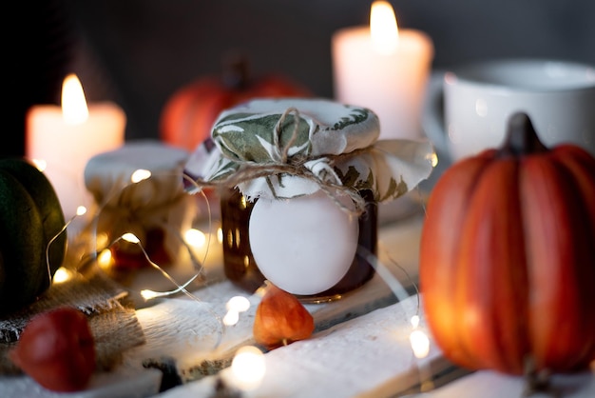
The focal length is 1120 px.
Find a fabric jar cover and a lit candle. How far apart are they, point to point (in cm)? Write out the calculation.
Fabric jar cover: pixel (306, 151), depth ≈ 45.5 cm
Lit candle: pixel (71, 141), depth ≈ 61.0 cm
Offset in the image plane ≈ 12.7 cm
Depth offset = 61.0 - 45.5 = 15.5 cm
Distance = √(offset in the image plane² + depth offset²) = √(12.7² + 15.5²) = 20.0 cm
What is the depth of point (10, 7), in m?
0.681
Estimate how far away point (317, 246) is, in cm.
47.2
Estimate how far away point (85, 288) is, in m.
0.500
